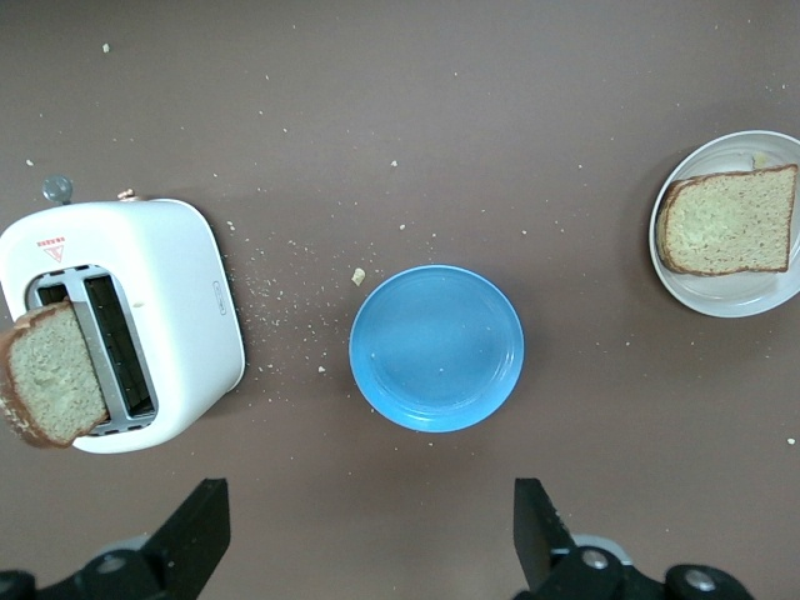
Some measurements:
<question>After spinning the image a full circle, would the toaster lie left or right of centre?</question>
<answer>left</answer>
<question>If this photo were flipped horizontally, which side would the toaster be on, left or right?</question>
<answer>right</answer>
